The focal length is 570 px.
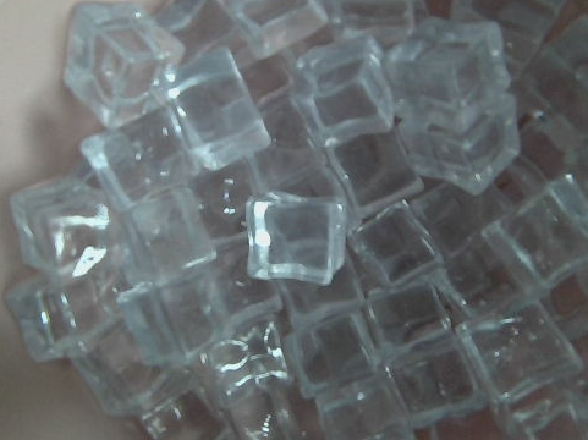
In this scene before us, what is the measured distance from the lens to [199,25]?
0.492 feet

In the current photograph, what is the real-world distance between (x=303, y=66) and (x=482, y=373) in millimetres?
98

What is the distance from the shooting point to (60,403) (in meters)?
0.165

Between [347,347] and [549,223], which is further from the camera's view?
[347,347]

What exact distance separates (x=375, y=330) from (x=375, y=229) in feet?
0.102

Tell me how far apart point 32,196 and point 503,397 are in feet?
0.451

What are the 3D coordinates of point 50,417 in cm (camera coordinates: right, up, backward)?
(-6.8, -5.5, -16.1)

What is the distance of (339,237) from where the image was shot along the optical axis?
15.8 cm

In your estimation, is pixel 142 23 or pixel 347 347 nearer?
pixel 142 23

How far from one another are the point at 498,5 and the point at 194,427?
0.488 feet

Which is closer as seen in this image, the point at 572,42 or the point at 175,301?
the point at 572,42

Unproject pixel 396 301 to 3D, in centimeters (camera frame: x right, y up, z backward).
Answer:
(3.0, -2.4, -16.8)

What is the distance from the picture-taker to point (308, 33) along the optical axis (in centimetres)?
14.9

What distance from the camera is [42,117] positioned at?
0.502 ft

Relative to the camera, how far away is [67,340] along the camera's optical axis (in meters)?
0.164

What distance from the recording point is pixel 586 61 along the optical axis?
0.454 ft

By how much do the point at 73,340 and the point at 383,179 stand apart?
100 millimetres

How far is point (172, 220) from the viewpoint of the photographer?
15.8 centimetres

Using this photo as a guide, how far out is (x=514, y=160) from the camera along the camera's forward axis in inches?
5.87

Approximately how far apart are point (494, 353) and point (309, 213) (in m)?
0.063

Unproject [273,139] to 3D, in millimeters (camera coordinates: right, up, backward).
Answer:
(-6, 22, -157)
